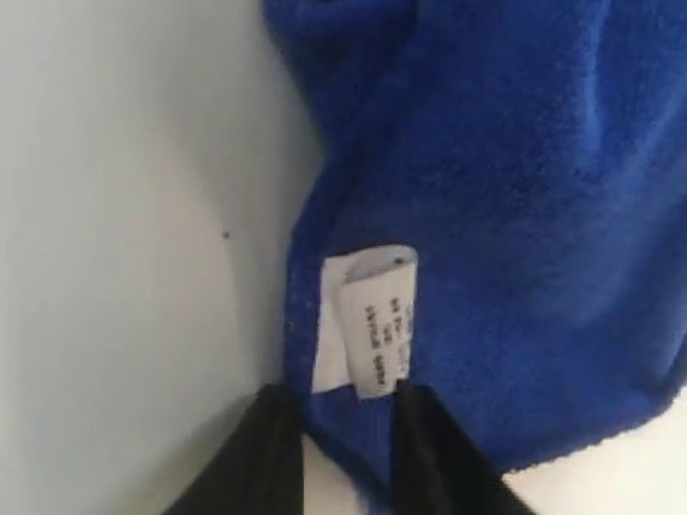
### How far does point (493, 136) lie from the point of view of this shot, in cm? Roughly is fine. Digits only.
10

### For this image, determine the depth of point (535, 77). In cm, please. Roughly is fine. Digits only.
10

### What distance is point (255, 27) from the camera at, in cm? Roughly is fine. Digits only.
11

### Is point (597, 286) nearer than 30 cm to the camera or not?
yes

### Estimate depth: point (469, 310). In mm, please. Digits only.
121

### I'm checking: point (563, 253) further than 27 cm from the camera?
no

